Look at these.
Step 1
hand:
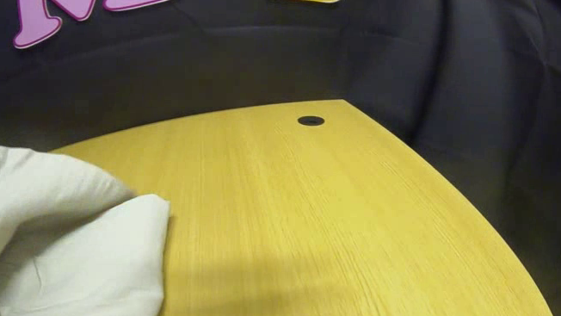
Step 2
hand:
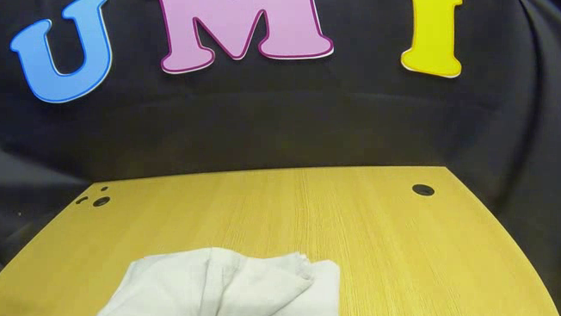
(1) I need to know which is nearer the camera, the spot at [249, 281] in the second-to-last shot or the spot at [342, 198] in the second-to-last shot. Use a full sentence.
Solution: Between the spot at [249, 281] in the second-to-last shot and the spot at [342, 198] in the second-to-last shot, the lens is nearest to the spot at [249, 281] in the second-to-last shot.
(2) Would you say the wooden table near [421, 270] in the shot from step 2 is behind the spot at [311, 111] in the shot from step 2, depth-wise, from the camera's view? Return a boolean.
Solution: false
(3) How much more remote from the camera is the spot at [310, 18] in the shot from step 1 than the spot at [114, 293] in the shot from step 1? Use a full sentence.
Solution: The spot at [310, 18] in the shot from step 1 is more remote from the camera than the spot at [114, 293] in the shot from step 1 by 0.375 metres.
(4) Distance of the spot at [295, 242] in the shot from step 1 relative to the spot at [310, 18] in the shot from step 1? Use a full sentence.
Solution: distance from the spot at [310, 18] in the shot from step 1 to the spot at [295, 242] in the shot from step 1 is roughly 0.547 metres
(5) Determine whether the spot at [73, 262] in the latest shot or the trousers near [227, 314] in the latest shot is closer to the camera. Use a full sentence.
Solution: From the camera's viewpoint, the closer of the spot at [73, 262] in the latest shot and the trousers near [227, 314] in the latest shot is the trousers near [227, 314] in the latest shot.
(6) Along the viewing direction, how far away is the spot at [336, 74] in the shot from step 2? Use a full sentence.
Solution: In camera coordinates, the spot at [336, 74] in the shot from step 2 has a depth of 0.607 metres.
